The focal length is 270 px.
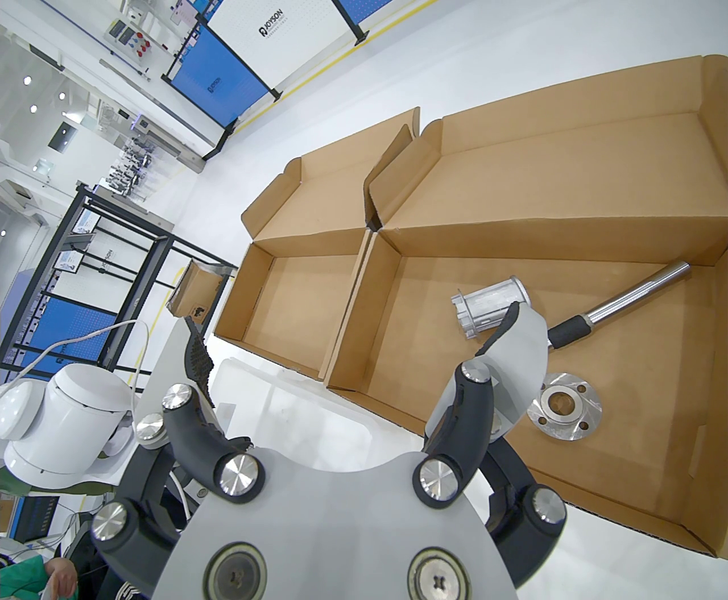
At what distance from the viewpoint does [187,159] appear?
3.839 m

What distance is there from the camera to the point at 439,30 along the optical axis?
174.3 centimetres

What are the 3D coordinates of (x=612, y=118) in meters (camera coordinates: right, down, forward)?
(0.311, -0.203, 0.287)

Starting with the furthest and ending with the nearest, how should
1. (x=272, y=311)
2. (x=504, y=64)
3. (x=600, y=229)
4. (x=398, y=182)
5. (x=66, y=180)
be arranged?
(x=66, y=180) → (x=504, y=64) → (x=272, y=311) → (x=398, y=182) → (x=600, y=229)

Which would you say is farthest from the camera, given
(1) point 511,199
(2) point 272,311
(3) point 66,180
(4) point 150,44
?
(3) point 66,180

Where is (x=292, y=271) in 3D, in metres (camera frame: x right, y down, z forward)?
(-0.120, -0.038, 0.562)

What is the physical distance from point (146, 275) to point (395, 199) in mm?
1403

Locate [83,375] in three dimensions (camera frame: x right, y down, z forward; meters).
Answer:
(-0.261, 0.084, 0.256)

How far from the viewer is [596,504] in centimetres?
17.2

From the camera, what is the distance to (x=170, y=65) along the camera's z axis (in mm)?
3137

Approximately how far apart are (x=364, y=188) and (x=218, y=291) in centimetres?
132.8

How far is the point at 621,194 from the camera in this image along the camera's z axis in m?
0.209

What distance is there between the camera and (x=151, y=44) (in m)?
2.923

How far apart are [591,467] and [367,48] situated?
311.3 cm

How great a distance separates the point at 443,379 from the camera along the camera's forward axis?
0.302 meters

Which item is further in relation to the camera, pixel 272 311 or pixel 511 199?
pixel 272 311

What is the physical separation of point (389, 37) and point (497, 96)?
1.505m

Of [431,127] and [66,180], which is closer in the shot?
[431,127]

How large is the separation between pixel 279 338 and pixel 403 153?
37.7cm

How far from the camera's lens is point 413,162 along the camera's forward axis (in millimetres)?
408

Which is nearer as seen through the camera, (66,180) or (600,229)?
(600,229)

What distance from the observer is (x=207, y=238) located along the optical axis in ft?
9.345

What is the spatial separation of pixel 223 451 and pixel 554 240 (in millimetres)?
302
